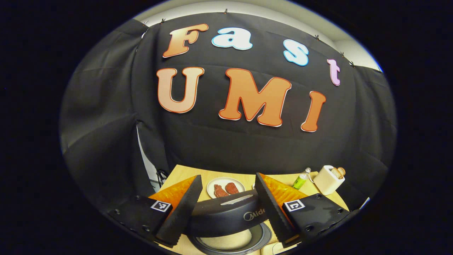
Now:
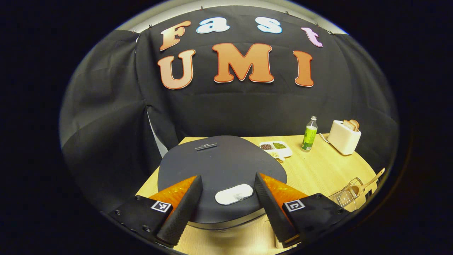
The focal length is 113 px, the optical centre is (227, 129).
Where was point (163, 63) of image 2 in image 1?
[163, 75]
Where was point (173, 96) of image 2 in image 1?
[169, 118]
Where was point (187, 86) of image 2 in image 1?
[186, 113]
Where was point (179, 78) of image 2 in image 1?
[179, 101]
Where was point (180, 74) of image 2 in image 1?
[181, 96]
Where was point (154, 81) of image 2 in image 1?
[149, 94]
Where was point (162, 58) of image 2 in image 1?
[163, 69]
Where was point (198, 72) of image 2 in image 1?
[202, 99]
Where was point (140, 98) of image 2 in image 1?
[130, 112]
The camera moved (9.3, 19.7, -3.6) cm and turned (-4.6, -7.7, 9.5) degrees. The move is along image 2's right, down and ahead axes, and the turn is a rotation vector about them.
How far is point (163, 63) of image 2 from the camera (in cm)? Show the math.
Match in image 1: (163, 75)
Lens distortion: too large to triangulate
Estimated depth ≈ 58.1 cm
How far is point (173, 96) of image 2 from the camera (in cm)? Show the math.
Match in image 1: (169, 118)
Lens distortion: too large to triangulate
Estimated depth ≈ 71.3 cm
